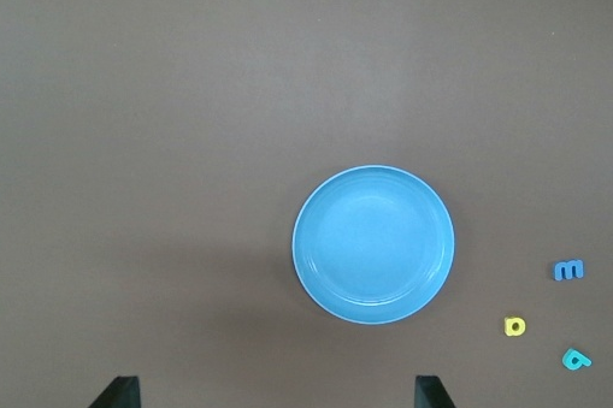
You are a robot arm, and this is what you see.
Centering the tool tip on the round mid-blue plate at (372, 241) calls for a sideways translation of 3.6 in to the right.
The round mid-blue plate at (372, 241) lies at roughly 23.1 in from the camera.
